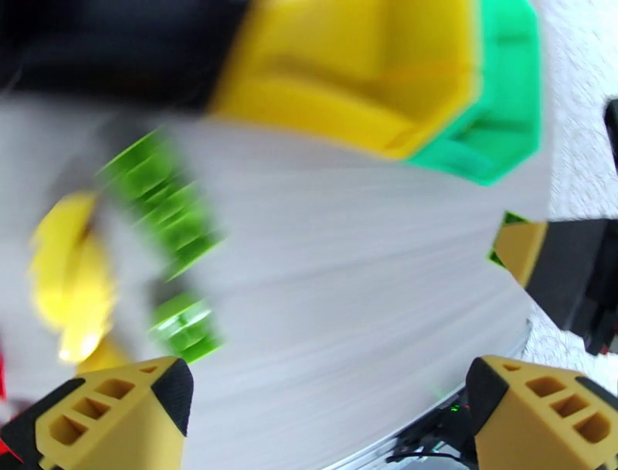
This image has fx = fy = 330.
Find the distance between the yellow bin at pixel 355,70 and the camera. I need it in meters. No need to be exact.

0.20 m.

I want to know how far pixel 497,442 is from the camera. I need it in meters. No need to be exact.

0.07 m.

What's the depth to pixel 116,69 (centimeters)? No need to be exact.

9 cm.

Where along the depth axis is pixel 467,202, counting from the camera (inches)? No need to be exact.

12 in.

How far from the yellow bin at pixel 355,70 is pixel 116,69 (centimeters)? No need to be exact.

15 cm.

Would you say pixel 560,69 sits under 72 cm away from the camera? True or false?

True.

